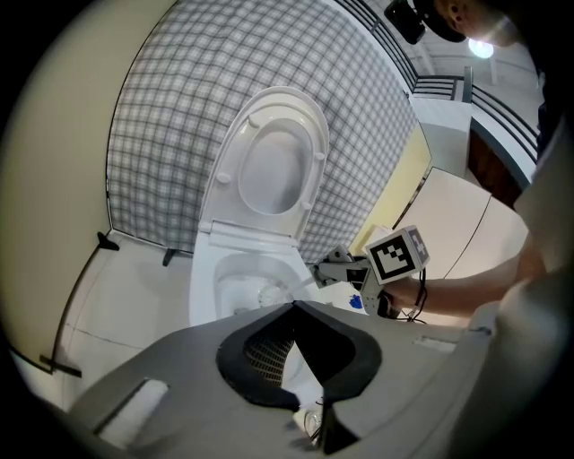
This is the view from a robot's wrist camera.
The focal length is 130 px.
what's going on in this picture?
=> a gripper is held in front of a white toilet with its lid up, with a checkered wall behind it and a person's arm holding a device with a black and white marker on the right.
the depth at the point located at (271, 291)? Tell me briefly.
=> Estimated at 49.2cm.
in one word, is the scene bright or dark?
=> bright
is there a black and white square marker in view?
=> yes, on the right
